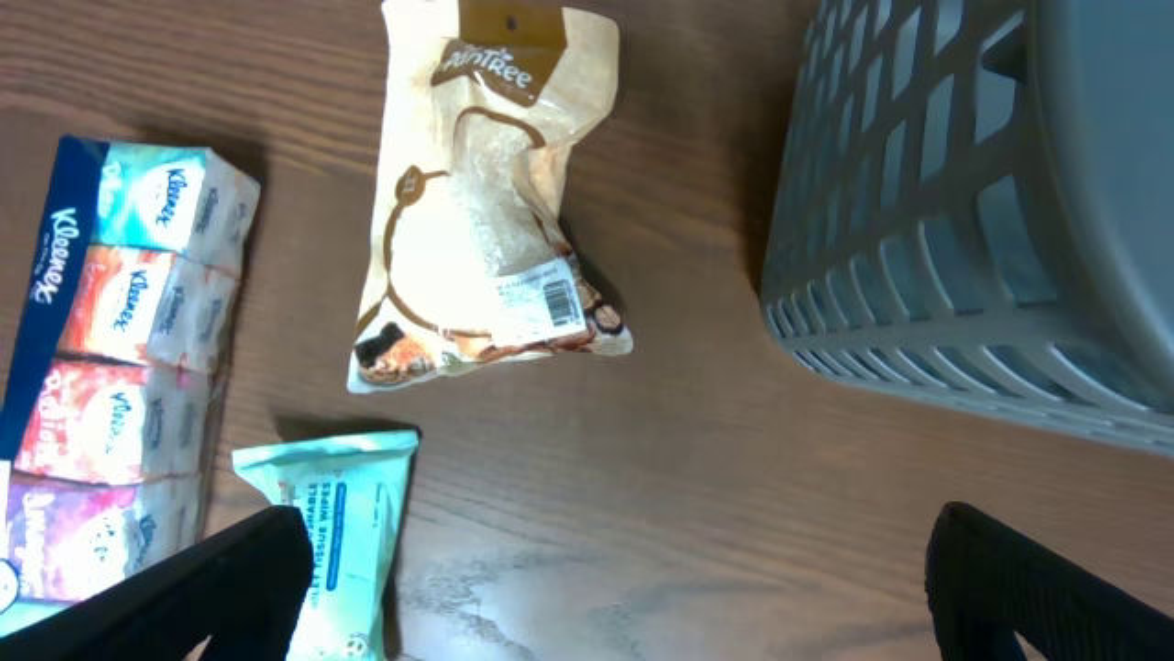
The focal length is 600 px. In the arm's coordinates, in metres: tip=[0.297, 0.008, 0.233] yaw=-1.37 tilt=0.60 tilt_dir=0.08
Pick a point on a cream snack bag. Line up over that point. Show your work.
Cream snack bag: at (479, 294)
Going straight down, the gripper lands at: (554, 448)
Offset right in the image ≈ -0.041 m
Offset up in the image ≈ 0.082 m
Image right, in the arm's axes = (cos(yaw), sin(yaw)) = (cos(-1.37), sin(-1.37)) = (0.199, -0.980)
Image up, in the arm's axes = (-sin(yaw), cos(yaw)) = (0.980, 0.199)
Move = offset right * image right + offset up * image up = -0.041 * (0.199, -0.980) + 0.082 * (0.980, 0.199) = (0.072, 0.056) m
Target = tip + move = (0.297, 0.008) + (0.072, 0.056) = (0.369, 0.064) m
Distance to move = sqrt(0.072^2 + 0.056^2) = 0.091 m
Lined up before the move (within 0.02 m)? 0.091 >= 0.02, so no
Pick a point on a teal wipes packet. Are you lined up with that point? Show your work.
Teal wipes packet: at (336, 476)
Going straight down, the gripper lands at: (554, 448)
Offset right in the image ≈ -0.108 m
Offset up in the image ≈ -0.012 m
Image right, in the arm's axes = (cos(yaw), sin(yaw)) = (cos(-1.37), sin(-1.37)) = (0.199, -0.980)
Image up, in the arm's axes = (-sin(yaw), cos(yaw)) = (0.980, 0.199)
Move = offset right * image right + offset up * image up = -0.108 * (0.199, -0.980) + (-0.012) * (0.980, 0.199) = (-0.033, 0.103) m
Target = tip + move = (0.297, 0.008) + (-0.033, 0.103) = (0.264, 0.111) m
Distance to move = sqrt((-0.033)^2 + 0.103^2) = 0.108 m
Lined up (within 0.02 m)? 0.108 >= 0.02, so no
